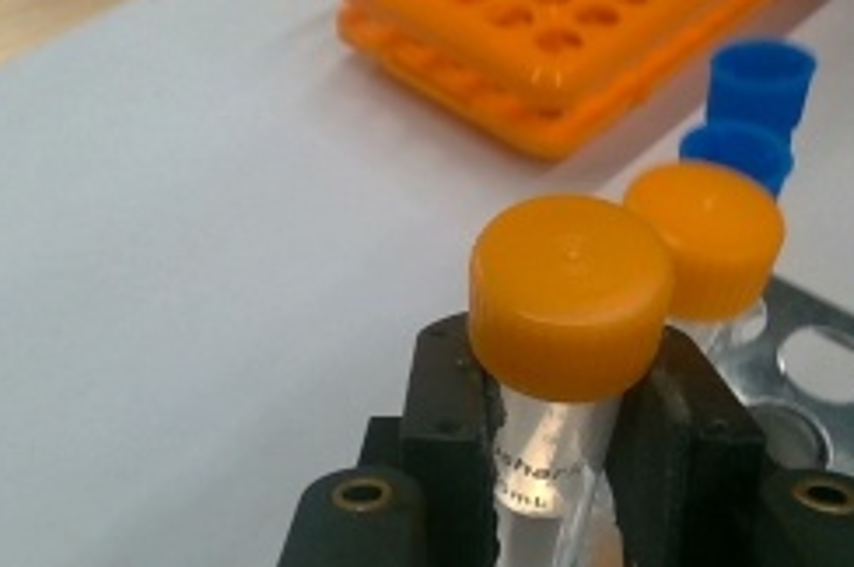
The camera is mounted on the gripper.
Quick check: the orange screw cap seen at <568, 264> wider than 4 cm? Return a boolean. false
How far from the camera would you say the blue cap seen at <733, 145> is? around 9.3 cm
